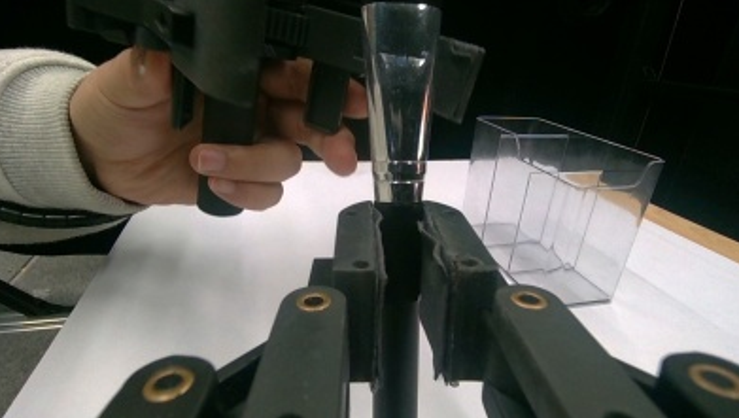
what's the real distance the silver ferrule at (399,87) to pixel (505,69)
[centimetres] 125.6
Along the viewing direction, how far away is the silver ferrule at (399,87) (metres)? 0.081
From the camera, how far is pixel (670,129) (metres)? 1.262
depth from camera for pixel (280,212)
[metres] 0.374
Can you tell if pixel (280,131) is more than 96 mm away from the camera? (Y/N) Y.
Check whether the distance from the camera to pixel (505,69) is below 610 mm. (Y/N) N.
